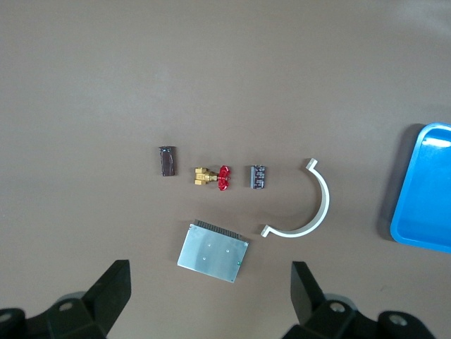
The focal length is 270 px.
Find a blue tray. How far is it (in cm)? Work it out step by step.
Position in the image: (421, 218)
Opposite edges: (420, 132), (420, 246)
Span in the image = 246 - 132 = 114 px
Real span ≈ 24.7 cm
Depth = focal length × real span / span in the image = 270 × 24.7 / 114 = 58.5 cm
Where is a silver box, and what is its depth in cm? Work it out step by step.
Position in the image: (213, 251)
Opposite edges: (184, 241), (242, 260)
Span in the image = √((242 - 184)² + (260 - 241)²) = 61 px
Real span ≈ 12.9 cm
Depth = focal length × real span / span in the image = 270 × 12.9 / 61 = 57.1 cm
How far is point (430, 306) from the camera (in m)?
0.641
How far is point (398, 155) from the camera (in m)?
0.590
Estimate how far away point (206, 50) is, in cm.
55.8
